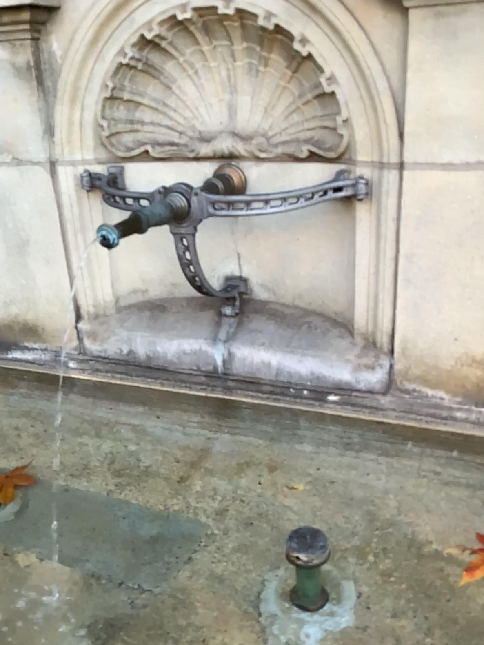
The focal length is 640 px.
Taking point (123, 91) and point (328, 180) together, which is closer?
point (328, 180)

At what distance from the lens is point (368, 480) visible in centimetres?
156

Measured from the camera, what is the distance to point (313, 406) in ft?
5.54

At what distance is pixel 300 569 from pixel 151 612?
0.28 meters

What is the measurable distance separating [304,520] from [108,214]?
0.94 metres

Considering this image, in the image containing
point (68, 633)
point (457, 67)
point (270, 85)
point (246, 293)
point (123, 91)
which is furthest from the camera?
point (246, 293)

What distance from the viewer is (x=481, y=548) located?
1.17 meters

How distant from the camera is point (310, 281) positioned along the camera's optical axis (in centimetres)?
168

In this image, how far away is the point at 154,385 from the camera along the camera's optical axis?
1862mm

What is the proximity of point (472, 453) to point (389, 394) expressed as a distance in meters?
0.25

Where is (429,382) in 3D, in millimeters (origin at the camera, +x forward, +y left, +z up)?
(1532, -454, -145)

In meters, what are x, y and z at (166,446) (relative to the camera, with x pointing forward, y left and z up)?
(1.95, 0.23, -0.38)

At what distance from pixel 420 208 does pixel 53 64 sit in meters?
0.98

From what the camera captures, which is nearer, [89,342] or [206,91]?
[206,91]

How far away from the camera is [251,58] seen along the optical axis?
5.01 feet

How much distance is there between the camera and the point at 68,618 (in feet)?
3.53

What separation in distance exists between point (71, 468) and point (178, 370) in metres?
0.51

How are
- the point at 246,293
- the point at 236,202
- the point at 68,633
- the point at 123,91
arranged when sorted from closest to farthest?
1. the point at 68,633
2. the point at 236,202
3. the point at 123,91
4. the point at 246,293

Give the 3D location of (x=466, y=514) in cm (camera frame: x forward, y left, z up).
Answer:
(137, -49, -42)

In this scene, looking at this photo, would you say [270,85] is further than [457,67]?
Yes

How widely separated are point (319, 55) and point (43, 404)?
1355 mm

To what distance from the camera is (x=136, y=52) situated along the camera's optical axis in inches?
62.5

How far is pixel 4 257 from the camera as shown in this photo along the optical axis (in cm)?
192
